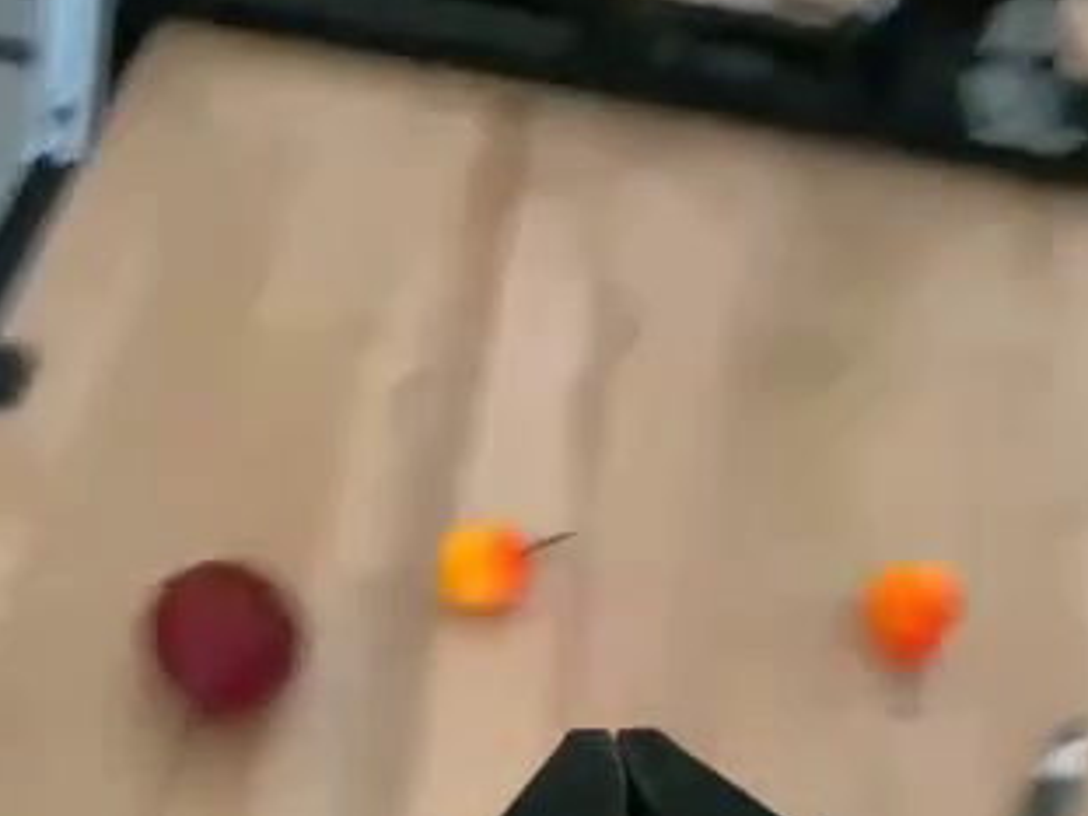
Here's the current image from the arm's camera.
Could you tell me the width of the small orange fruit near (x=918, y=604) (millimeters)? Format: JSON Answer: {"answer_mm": 31}
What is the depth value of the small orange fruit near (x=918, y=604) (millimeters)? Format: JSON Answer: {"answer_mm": 376}
